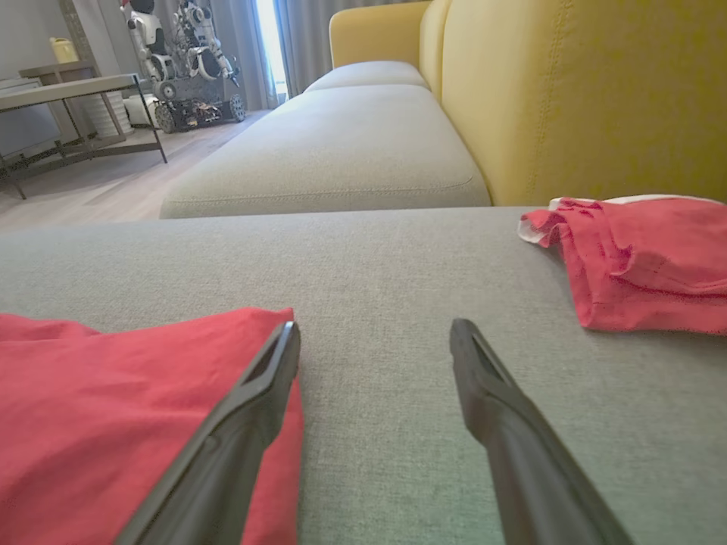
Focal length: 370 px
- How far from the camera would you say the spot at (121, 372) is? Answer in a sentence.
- From where the picture was taken, the spot at (121, 372) is about 15.9 centimetres away.
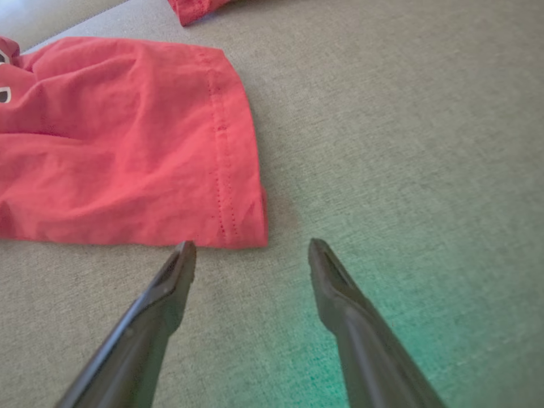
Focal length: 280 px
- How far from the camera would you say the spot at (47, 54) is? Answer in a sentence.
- From where the picture was taken, the spot at (47, 54) is about 14.9 centimetres away.
